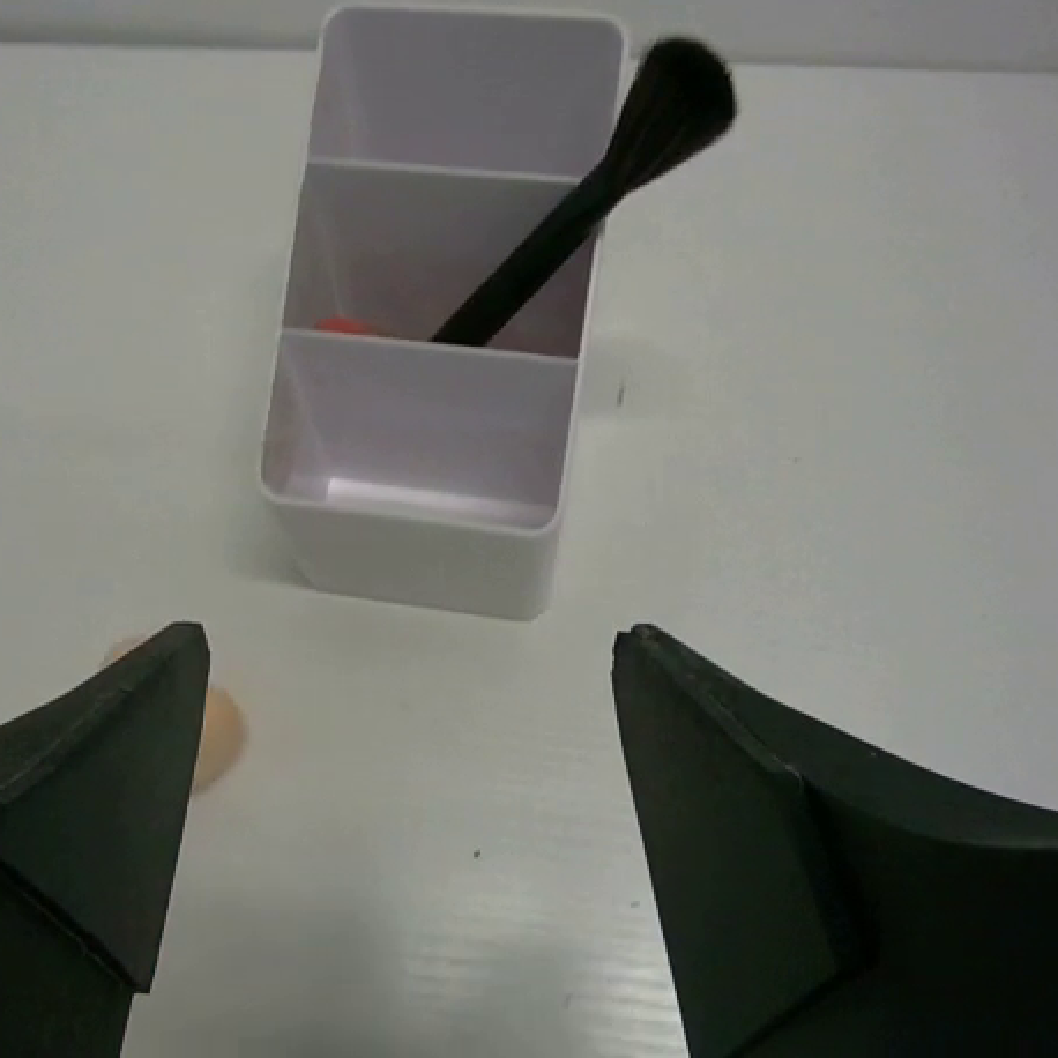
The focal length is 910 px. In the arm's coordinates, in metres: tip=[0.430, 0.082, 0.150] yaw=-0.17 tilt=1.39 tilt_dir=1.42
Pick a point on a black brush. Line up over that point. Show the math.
Black brush: pixel (677, 109)
Going straight down, the gripper lands at: (460, 842)
Error right in the picture: about 0.069 m
Error up in the picture: about 0.153 m
Picture right, in the arm's axes = (cos(yaw), sin(yaw)) = (cos(-0.17), sin(-0.17)) = (0.986, -0.169)
Picture up, in the arm's axes = (-sin(yaw), cos(yaw)) = (0.169, 0.986)
Move = error right * picture right + error up * picture up = 0.069 * (0.986, -0.169) + 0.153 * (0.169, 0.986) = (0.094, 0.139) m
New position = tip + move = (0.430, 0.082) + (0.094, 0.139) = (0.524, 0.221) m
Length of the move = sqrt(0.094^2 + 0.139^2) = 0.168 m
Already lined up (within 0.02 m)? 0.168 >= 0.02, so no
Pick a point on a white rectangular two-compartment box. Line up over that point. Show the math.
White rectangular two-compartment box: pixel (416, 456)
Going straight down, the gripper lands at: (460, 842)
Error right in the picture: about -0.011 m
Error up in the picture: about 0.127 m
Picture right, in the arm's axes = (cos(yaw), sin(yaw)) = (cos(-0.17), sin(-0.17)) = (0.986, -0.169)
Picture up, in the arm's axes = (-sin(yaw), cos(yaw)) = (0.169, 0.986)
Move = error right * picture right + error up * picture up = -0.011 * (0.986, -0.169) + 0.127 * (0.169, 0.986) = (0.011, 0.127) m
New position = tip + move = (0.430, 0.082) + (0.011, 0.127) = (0.441, 0.209) m
Length of the move = sqrt(0.011^2 + 0.127^2) = 0.127 m
Already lined up (within 0.02 m)? 0.127 >= 0.02, so no
